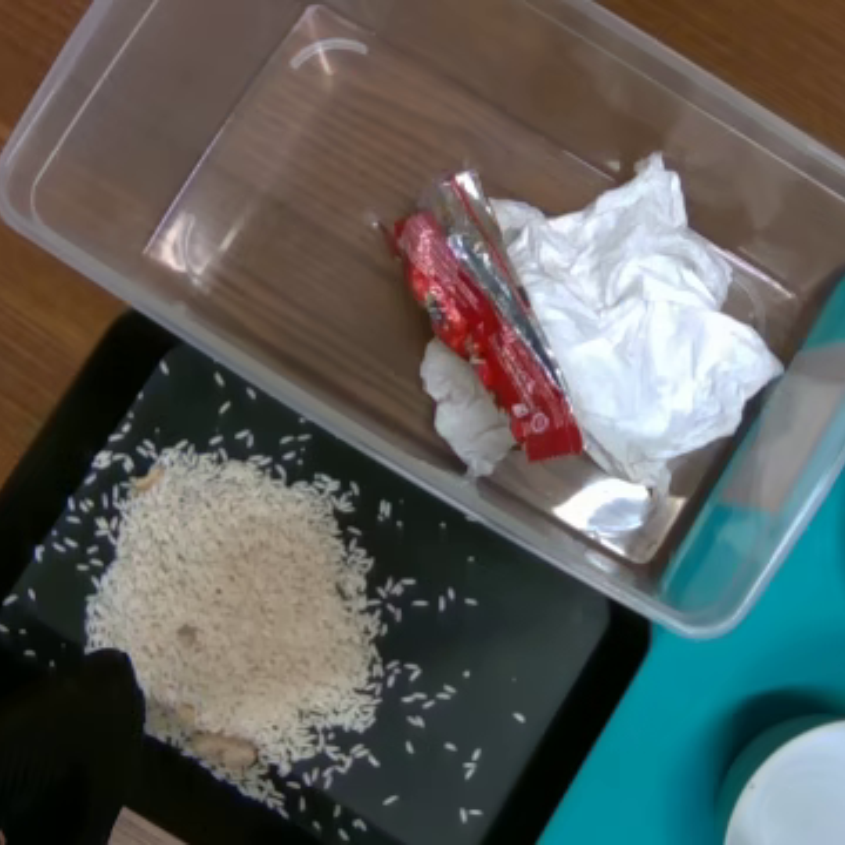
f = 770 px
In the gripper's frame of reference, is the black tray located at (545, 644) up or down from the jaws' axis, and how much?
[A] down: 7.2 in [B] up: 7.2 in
[A]
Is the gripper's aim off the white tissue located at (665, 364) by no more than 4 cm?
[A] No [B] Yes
[A]
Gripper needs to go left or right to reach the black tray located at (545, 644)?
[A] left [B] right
[B]
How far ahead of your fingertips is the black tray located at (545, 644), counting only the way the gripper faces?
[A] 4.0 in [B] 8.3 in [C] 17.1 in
[B]
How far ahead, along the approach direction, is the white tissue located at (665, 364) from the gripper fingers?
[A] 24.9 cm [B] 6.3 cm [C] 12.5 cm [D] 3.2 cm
[A]
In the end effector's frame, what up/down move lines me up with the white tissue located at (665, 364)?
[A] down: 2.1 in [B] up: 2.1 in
[A]
